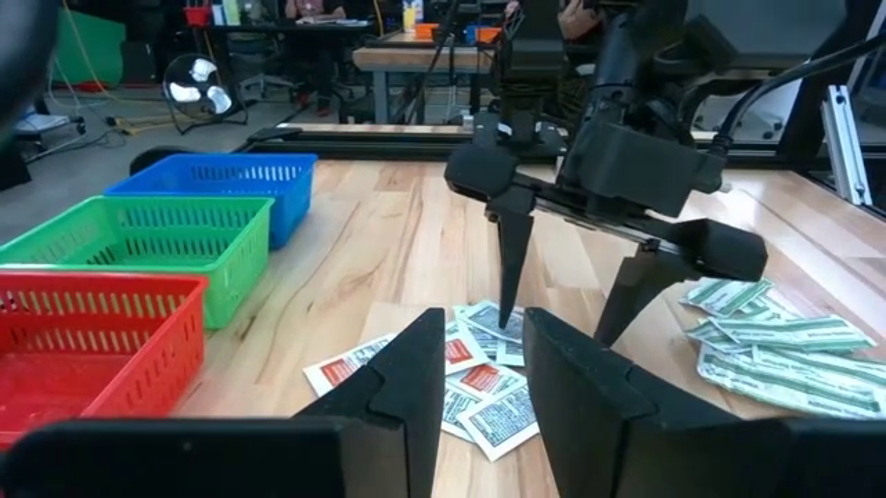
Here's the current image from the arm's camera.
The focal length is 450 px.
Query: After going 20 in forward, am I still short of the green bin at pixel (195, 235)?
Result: No.
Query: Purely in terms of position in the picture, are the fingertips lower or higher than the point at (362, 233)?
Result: Lower.
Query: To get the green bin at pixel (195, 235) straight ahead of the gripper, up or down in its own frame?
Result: Down.
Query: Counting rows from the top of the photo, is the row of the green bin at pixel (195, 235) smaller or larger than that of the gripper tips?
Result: Smaller.
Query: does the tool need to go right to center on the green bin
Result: No.
